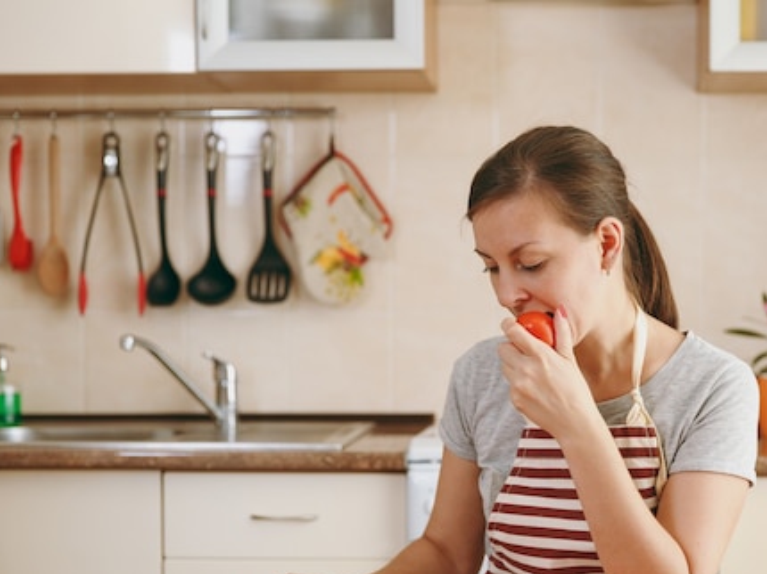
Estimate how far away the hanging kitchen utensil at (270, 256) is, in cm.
324.2
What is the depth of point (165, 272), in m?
3.254
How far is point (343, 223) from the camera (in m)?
3.238
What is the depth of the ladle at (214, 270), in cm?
324.8
